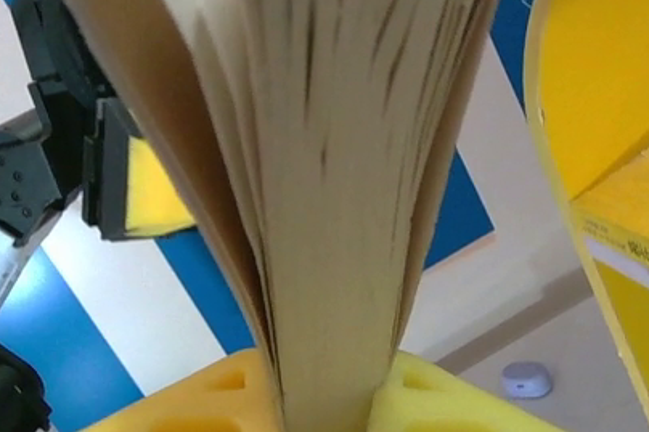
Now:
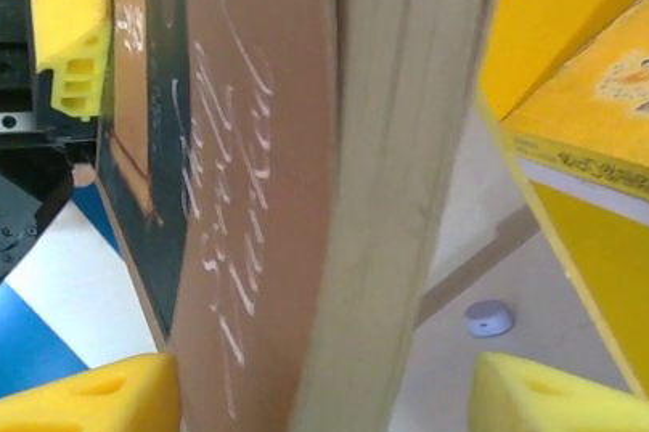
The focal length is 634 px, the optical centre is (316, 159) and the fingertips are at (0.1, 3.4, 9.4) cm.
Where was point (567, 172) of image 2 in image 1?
[635, 260]
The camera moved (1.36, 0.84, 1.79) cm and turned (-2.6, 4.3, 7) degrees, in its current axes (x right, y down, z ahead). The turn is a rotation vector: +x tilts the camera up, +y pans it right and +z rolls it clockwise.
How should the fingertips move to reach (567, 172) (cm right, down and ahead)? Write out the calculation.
Match in image 1: (635, 260)
Lens distortion: small
With the camera's turn undone = (635, 260) rotated by (2.6, -4.3, -7) degrees = (584, 193)
Disparity in y = 193 - 172 = 21 px
Pixels from centre = 193 - 159 = 34 px
Depth = (focal length * move down - pixels from centre * move ahead) / disparity = (634 * 0.84 - 34 * 1.79) / 21 = (532.56 - 60.86) / 21 = 471.7 / 21 = 22.5 cm
Right of the camera = (x - centre x) * depth / focal length = (567 - 316) * 22.5 / 634 = 8.9 cm
Down from the camera = (y - centre y) * depth / focal length = (172 - 159) * 22.5 / 634 = 0.5 cm
Offset = (right, down, depth) - fingertips = (8.9, 0.5, 22.5) - (0.1, 3.4, 9.4) = (8.8, -2.9, 13.1) cm
Is that point where the fingertips would close? no
